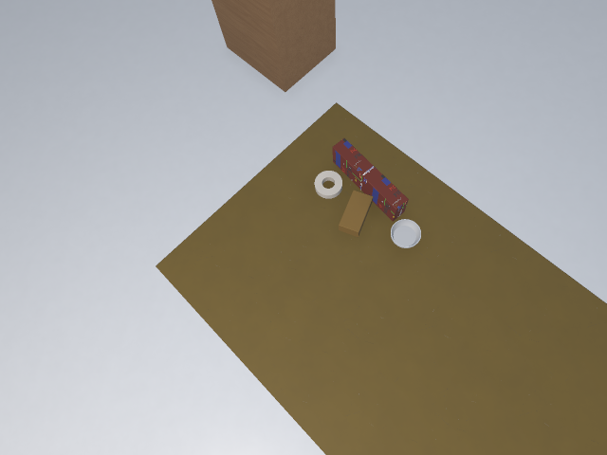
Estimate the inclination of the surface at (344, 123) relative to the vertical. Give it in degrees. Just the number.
90
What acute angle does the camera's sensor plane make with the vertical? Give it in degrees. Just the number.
68
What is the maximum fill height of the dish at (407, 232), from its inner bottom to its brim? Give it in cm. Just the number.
2.0
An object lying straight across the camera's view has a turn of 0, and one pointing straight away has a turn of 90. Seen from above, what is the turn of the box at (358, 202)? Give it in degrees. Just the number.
67
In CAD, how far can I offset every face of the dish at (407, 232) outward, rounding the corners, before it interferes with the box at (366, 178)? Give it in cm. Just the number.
1.2
